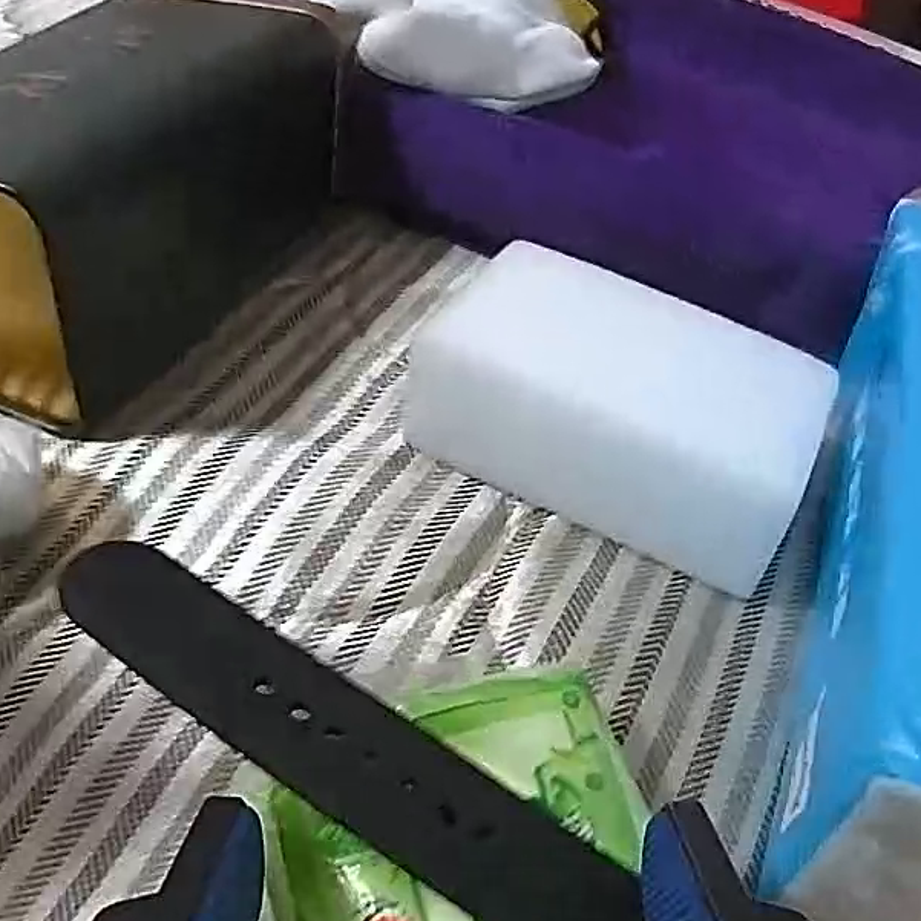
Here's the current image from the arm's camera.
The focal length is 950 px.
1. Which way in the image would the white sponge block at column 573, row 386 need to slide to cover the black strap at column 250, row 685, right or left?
Left.
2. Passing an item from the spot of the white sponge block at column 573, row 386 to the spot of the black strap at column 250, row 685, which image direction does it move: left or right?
Left.
